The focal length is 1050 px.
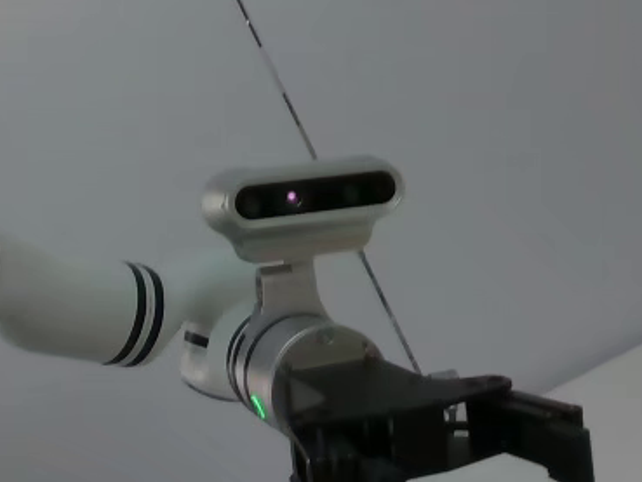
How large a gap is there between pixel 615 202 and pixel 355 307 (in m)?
0.238

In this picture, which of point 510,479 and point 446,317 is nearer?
point 510,479

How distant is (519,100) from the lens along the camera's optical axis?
899 millimetres

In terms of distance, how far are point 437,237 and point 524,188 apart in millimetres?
85

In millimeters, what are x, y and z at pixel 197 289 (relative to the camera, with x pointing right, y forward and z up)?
(-69, 584, -27)

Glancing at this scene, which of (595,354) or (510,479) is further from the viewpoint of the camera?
(595,354)

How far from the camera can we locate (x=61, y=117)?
853mm

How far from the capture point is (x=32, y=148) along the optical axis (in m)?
0.851

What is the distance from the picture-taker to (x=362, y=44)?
0.881 m

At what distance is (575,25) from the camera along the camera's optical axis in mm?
901

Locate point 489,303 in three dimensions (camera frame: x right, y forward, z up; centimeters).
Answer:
(14.2, 90.7, -5.3)

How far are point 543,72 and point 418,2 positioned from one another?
0.400 feet

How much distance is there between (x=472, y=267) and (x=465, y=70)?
16.7cm

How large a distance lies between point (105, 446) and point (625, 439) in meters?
0.405

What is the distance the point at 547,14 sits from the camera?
897mm

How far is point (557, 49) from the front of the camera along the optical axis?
900mm

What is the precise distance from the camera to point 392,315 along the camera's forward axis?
2.950 ft

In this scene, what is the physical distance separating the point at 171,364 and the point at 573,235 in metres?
0.356

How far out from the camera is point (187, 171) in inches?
34.14

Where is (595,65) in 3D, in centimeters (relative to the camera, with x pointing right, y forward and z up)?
(23.3, 90.5, 15.0)
